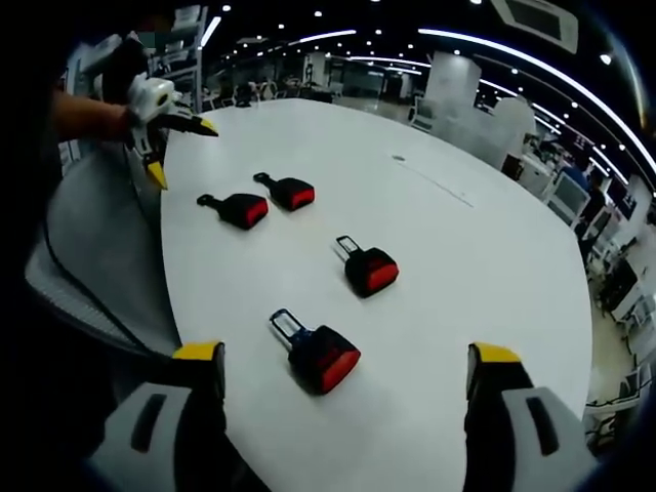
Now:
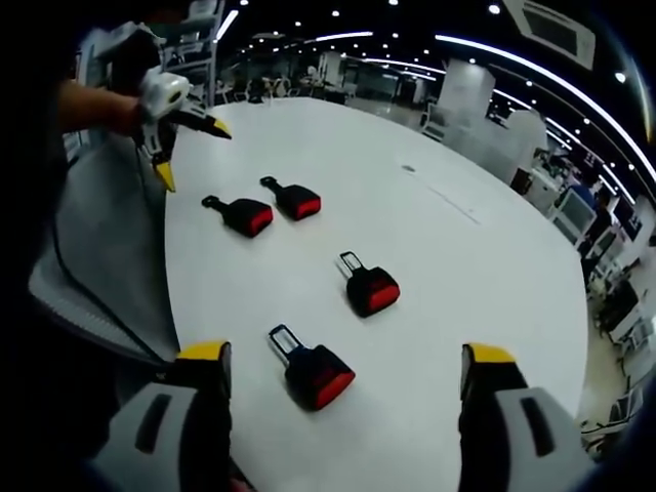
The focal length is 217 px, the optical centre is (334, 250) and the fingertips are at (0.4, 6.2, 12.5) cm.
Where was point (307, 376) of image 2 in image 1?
[311, 359]
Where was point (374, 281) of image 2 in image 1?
[372, 261]
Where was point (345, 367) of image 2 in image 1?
[350, 346]
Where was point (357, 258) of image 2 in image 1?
[353, 241]
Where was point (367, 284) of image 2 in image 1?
[365, 265]
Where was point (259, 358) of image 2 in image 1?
[261, 344]
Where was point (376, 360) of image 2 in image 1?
[380, 339]
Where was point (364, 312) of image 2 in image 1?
[364, 292]
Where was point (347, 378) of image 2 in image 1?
[353, 357]
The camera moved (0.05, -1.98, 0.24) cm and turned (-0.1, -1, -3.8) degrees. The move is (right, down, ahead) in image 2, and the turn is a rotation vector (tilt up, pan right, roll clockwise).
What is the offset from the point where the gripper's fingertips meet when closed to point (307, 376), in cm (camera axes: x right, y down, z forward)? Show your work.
Match in image 1: (311, 359)
Lens distortion: too large to triangulate
Depth: about 15.8 cm
Right of the camera: about -2.2 cm
Down from the camera: about 10.5 cm
Offset = (right, down, depth) - fingertips = (-2.2, 10.5, 15.8) - (0.4, 6.2, 12.5) = (-2.6, 4.3, 3.3) cm
Between the fingers? no
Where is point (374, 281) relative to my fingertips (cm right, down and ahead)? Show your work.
Match in image 1: (372, 261)
Lens distortion: small
With the camera's turn undone = (372, 261) rotated by (0.1, 1, 3.8) degrees = (375, 263)
Shift in y = 263 - 281 = -18 px
Pixels from centre = 263 - 250 = 13 px
Depth = (focal length * move down - pixels from centre * move ahead) / shift = (217 * (-1.98) - 13 * 0.24) / (-18) = (-429.66 - 3.12) / (-18) = -432.78 / (-18) = 24.0 cm
Right of the camera = (x - centre x) * depth / focal length = (374 - 334) * 24.0 / 217 = 4.4 cm
Down from the camera = (y - centre y) * depth / focal length = (281 - 250) * 24.0 / 217 = 3.4 cm
Offset = (right, down, depth) - fingertips = (4.4, 3.4, 24.0) - (0.4, 6.2, 12.5) = (4.0, -2.8, 11.5) cm
Between the fingers? no
